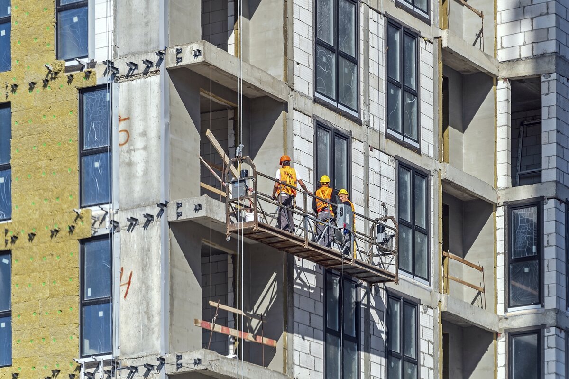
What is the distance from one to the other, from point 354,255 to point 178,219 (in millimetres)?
5603

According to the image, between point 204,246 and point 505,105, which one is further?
point 505,105

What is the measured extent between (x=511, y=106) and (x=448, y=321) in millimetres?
8274

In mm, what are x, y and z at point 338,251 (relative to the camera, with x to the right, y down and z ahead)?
(1364, 1562, 43062)

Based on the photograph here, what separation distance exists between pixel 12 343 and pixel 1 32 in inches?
320

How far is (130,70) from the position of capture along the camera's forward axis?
41.2 metres

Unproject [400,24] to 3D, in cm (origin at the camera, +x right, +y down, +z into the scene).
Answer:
(348, -493, 5078)

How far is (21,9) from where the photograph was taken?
142 ft

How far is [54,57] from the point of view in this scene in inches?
1666

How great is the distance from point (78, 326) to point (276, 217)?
6.06 meters

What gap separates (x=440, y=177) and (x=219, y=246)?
11.2 meters

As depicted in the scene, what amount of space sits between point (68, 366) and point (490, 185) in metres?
18.8

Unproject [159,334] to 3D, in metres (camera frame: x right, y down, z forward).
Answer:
(-2.89, 3.35, 39.31)

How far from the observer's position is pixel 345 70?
155ft

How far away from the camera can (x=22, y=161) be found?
42.1 meters

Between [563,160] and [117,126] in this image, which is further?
[563,160]

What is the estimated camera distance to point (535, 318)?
173 ft

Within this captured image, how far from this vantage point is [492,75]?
181ft

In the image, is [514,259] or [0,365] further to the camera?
[514,259]

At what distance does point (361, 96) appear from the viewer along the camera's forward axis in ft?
157

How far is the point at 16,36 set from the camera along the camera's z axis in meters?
43.1
